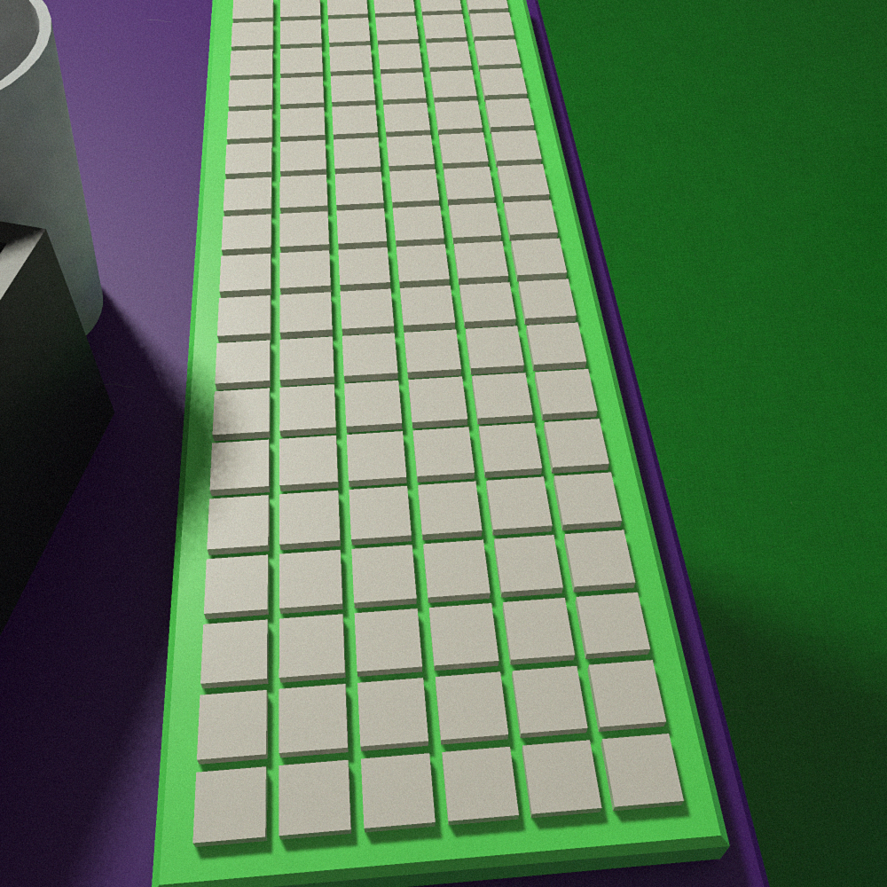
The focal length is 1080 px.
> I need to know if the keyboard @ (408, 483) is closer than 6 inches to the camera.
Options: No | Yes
No
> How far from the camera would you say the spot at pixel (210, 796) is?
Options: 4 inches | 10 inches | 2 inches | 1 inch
10 inches
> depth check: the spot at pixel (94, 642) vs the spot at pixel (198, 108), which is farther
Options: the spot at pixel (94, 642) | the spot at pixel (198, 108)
the spot at pixel (198, 108)
